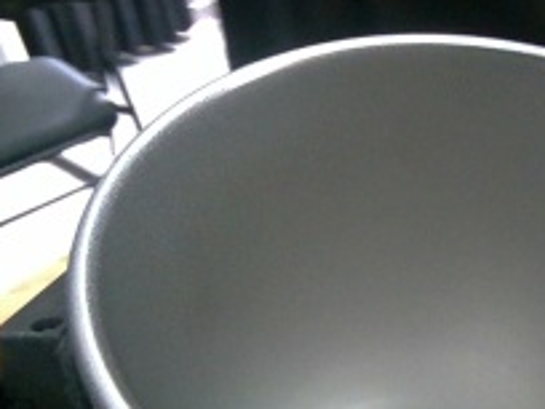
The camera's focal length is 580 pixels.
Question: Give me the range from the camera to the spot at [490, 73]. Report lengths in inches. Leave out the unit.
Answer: 3.4

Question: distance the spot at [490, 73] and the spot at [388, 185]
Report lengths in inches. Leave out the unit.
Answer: 1.0

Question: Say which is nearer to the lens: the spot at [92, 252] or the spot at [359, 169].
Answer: spot at [92, 252]

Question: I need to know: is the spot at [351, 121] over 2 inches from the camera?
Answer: yes

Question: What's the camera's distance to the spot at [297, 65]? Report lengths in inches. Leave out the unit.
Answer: 3.4

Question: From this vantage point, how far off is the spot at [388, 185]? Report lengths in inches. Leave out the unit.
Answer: 3.9

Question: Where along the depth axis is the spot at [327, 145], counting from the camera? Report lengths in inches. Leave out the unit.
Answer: 3.7

